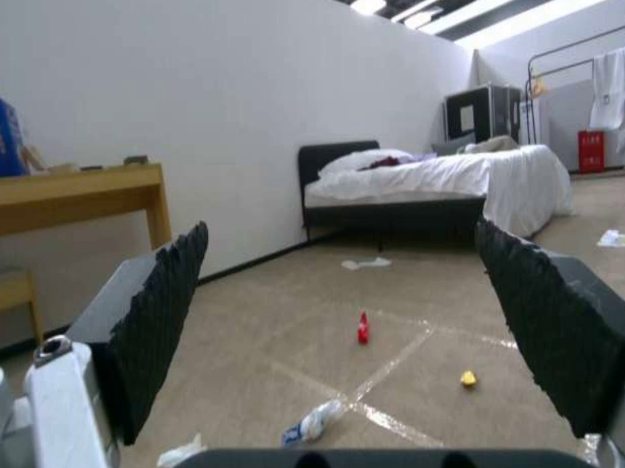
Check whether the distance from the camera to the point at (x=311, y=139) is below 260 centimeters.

no

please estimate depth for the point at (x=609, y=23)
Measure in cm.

477 centimeters

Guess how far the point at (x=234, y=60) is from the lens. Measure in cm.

306 centimeters

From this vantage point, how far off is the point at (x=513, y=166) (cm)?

226 centimeters

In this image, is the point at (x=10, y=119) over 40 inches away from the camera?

yes

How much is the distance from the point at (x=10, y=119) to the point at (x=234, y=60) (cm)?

174 centimeters

